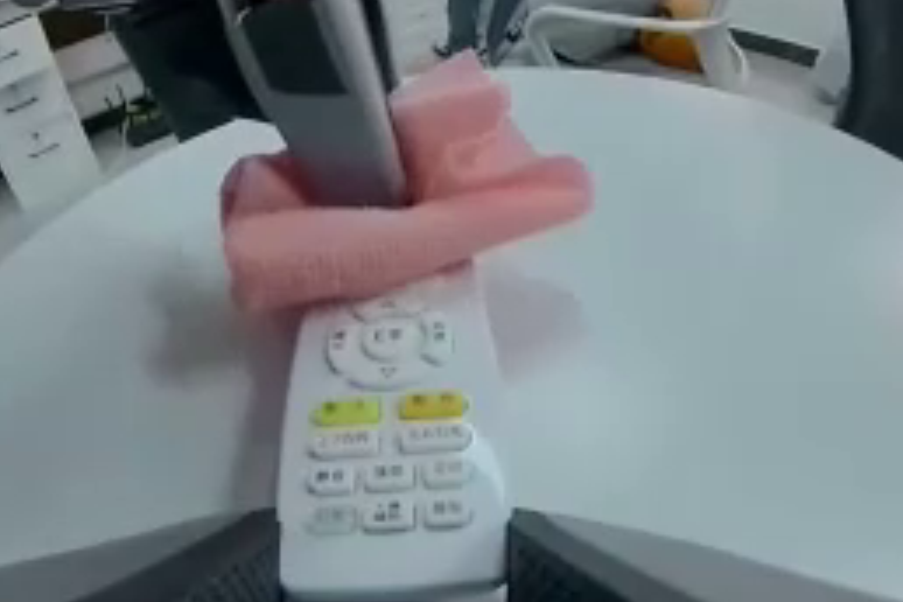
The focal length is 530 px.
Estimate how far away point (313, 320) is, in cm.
14.1
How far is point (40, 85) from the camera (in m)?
1.665
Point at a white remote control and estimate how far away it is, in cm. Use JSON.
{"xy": [383, 442], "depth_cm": 11.6}
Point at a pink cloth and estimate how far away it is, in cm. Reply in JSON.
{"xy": [407, 236], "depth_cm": 14.6}
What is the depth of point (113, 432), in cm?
15.5
